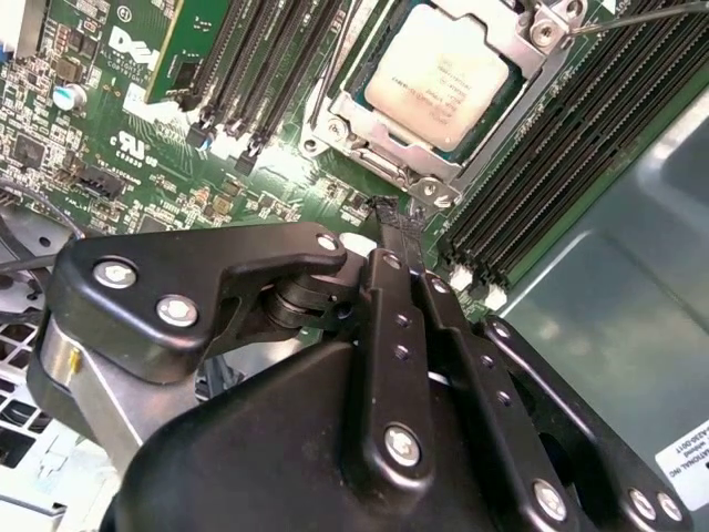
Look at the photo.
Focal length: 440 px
**Question:** Between the spot at pixel (697, 267) and the spot at pixel (588, 317), which is at greater depth? Reply in plain English.
**Answer:** My answer is the spot at pixel (588, 317).

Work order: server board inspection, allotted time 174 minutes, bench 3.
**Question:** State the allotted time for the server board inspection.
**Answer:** 174 minutes

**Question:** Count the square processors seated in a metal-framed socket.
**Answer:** One

**Question:** Which is nearest the camera out of the spot @ (365, 124) and the spot at pixel (564, 401)? Reply in plain English.
**Answer:** The spot at pixel (564, 401) is in front.

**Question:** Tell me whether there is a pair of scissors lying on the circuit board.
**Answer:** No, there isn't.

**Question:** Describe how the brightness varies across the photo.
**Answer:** The lighting is uneven, with bright glare on parts of the board and metal and darker areas on the black gripper.

